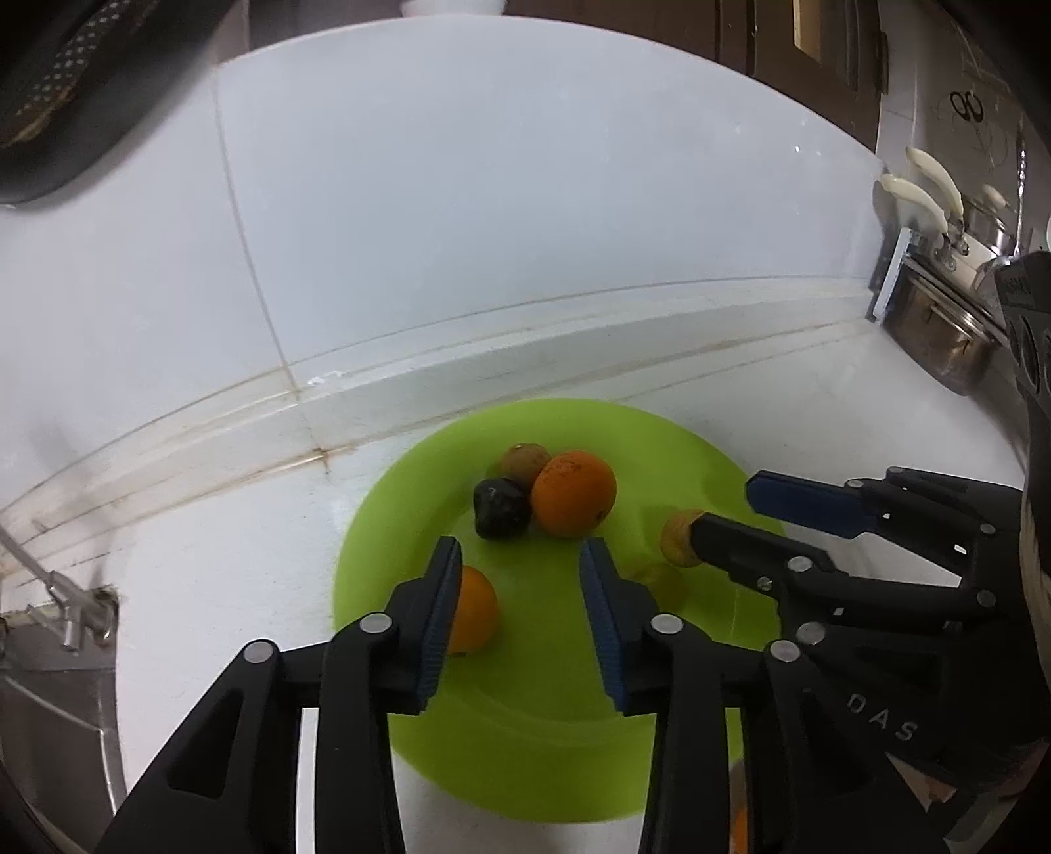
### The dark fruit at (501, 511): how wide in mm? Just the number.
26

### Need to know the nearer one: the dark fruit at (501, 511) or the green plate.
green plate

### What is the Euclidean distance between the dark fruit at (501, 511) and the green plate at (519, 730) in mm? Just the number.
97

